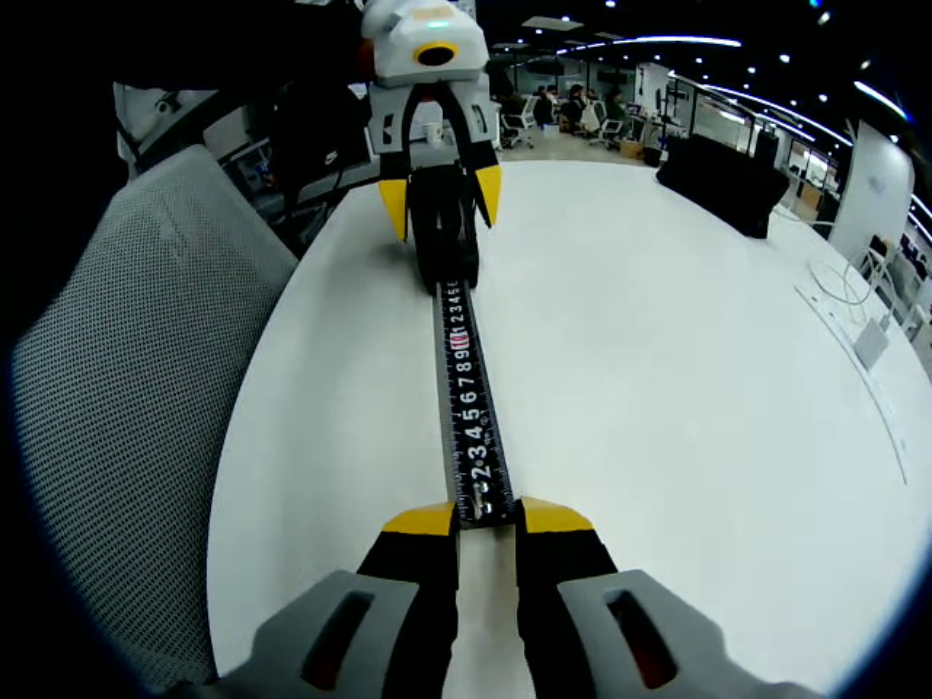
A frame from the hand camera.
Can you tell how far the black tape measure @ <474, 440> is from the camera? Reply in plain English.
The distance from the camera to the black tape measure @ <474, 440> is 13.9 centimeters.
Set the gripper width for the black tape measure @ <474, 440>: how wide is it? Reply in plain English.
Side to side, the width of the black tape measure @ <474, 440> is about 2.2 centimeters.
